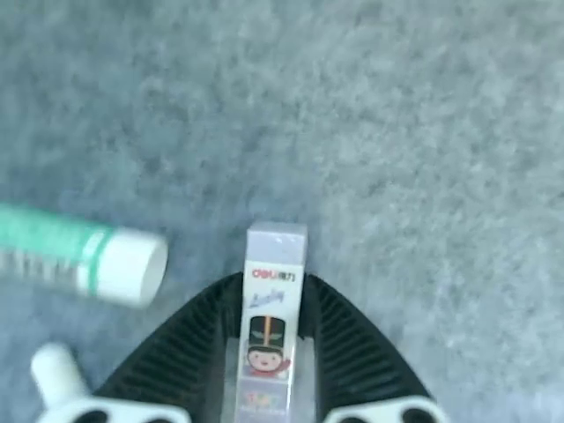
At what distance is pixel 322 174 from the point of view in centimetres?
12.0

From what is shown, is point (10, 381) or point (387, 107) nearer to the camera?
point (387, 107)

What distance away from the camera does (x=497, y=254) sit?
0.400 feet

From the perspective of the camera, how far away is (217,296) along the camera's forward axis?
113mm

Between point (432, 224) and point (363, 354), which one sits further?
point (432, 224)

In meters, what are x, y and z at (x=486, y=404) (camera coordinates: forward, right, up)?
(0.131, 0.064, -0.063)

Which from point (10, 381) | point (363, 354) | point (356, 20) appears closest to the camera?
point (363, 354)

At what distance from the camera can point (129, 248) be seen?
0.112 meters

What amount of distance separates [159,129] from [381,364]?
89 millimetres

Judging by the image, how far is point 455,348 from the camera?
0.420 ft

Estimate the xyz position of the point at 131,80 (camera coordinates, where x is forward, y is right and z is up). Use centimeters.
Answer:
(11.8, -4.8, 3.9)

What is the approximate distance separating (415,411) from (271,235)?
0.169 feet

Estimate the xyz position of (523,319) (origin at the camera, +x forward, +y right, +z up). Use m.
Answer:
(0.125, 0.072, -0.034)

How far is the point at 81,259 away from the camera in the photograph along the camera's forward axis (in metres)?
0.111

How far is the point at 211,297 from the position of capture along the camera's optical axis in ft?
0.366

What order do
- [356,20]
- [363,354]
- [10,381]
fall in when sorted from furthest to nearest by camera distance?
[10,381] > [356,20] > [363,354]

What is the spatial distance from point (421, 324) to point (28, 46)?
0.147 metres

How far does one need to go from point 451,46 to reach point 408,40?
12 mm

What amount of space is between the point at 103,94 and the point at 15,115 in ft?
0.095

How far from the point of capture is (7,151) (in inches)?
4.85

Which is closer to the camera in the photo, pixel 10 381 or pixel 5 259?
pixel 5 259

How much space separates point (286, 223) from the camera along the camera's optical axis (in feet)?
0.397
